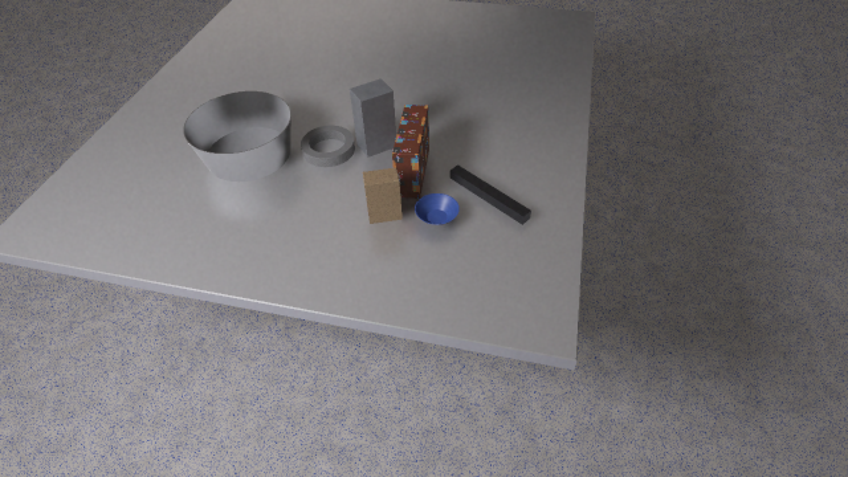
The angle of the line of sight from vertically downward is 42 deg.
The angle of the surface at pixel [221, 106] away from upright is 12 deg.
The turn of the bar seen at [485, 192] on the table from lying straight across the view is 46 deg.
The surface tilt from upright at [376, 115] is 0 deg.
